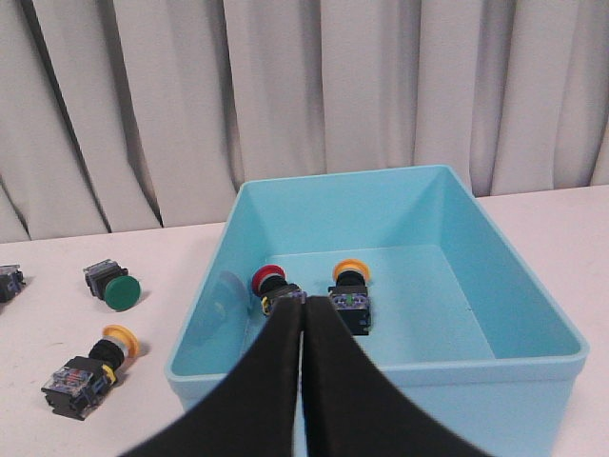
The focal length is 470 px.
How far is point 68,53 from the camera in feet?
1.85

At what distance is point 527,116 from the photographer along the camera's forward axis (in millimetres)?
619

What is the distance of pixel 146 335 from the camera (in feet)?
1.56

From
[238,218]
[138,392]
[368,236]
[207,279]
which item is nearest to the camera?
[207,279]

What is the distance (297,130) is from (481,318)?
339 millimetres

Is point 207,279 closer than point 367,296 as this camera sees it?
Yes

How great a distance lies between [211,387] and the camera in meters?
0.28

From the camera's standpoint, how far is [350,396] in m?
0.07

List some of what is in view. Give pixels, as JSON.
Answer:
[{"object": "box", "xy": [428, 405]}]

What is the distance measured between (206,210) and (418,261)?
1.036 feet

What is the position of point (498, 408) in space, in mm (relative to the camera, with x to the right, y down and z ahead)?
(116, 113, 280)

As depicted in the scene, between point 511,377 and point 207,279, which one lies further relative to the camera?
point 207,279

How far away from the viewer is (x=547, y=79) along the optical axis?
59.1 cm

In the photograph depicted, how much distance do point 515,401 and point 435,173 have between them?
0.30 m

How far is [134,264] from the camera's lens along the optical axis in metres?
0.61

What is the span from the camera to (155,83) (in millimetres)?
581

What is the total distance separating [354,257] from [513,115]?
0.29 metres

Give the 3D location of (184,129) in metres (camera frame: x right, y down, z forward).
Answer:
(-0.152, -0.114, 0.610)
